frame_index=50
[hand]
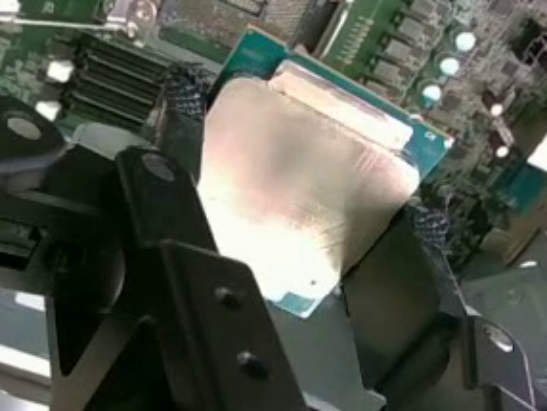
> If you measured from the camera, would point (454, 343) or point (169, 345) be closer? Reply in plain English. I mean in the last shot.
In the comparison between point (454, 343) and point (169, 345), the closer to the camera is point (169, 345).
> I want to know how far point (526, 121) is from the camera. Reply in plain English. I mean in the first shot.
The camera sees point (526, 121) at a depth of 34.4 cm.
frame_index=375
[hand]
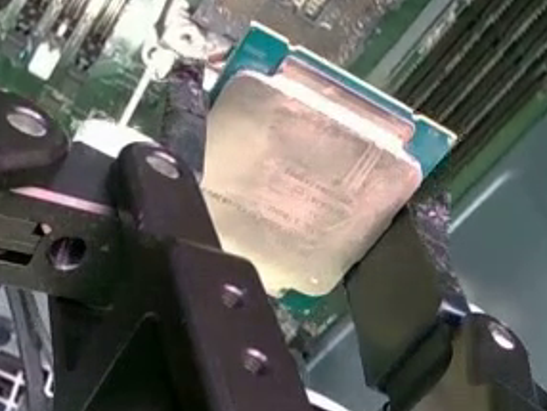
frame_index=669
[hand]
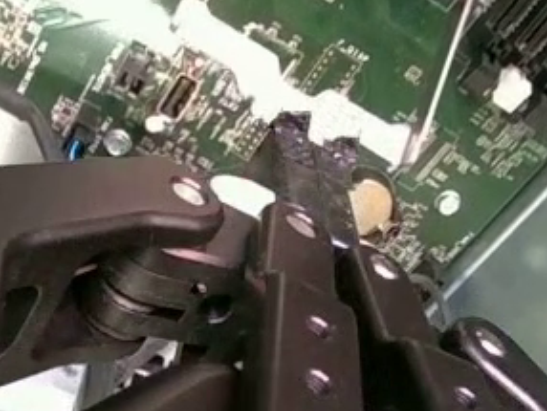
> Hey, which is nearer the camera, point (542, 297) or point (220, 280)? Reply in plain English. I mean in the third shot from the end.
In the depth comparison of point (542, 297) and point (220, 280), the closer one is point (220, 280).
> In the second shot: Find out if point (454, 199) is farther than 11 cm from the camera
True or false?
true
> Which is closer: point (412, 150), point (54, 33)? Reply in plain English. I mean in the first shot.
For point (412, 150) versus point (54, 33), closer to the camera is point (412, 150).
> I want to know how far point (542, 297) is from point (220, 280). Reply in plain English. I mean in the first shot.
Measured point to point, point (542, 297) and point (220, 280) are 26.2 cm apart.
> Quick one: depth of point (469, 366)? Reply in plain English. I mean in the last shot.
The camera's distance to point (469, 366) comes out to 10.5 cm.
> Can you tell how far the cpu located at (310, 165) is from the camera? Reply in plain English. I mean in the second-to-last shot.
The depth of the cpu located at (310, 165) is 14.4 cm.
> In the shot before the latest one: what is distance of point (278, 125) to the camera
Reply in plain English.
The scene depth at point (278, 125) is 13.9 cm.
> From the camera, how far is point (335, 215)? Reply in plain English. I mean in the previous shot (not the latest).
The camera's distance to point (335, 215) comes out to 15.0 cm.
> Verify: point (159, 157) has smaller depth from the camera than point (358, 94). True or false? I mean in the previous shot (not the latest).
true
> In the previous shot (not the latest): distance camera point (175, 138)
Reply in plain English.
Along the camera's viewing axis, point (175, 138) is 12.4 cm out.
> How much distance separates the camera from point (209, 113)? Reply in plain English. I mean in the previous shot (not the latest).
The distance from the camera to point (209, 113) is 13.8 cm.
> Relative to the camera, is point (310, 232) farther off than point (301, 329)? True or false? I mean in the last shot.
true
